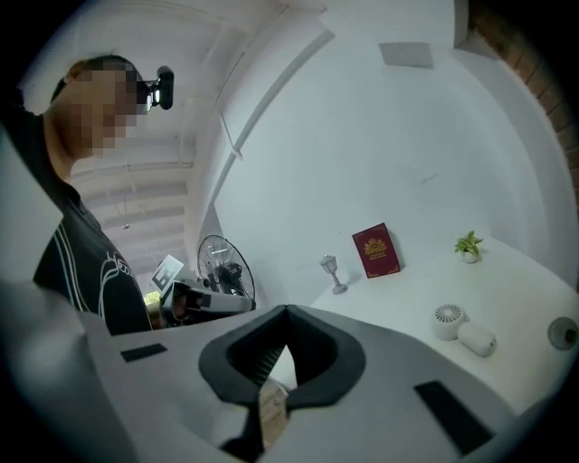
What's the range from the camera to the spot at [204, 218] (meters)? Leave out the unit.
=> 2.124
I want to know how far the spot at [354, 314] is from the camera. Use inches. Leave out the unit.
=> 15.3
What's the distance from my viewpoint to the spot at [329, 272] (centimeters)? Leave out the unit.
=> 60.2
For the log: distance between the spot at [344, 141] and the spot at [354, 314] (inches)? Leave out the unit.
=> 29.2
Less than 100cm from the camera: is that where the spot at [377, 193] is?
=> Yes
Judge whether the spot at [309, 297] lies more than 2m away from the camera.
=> No
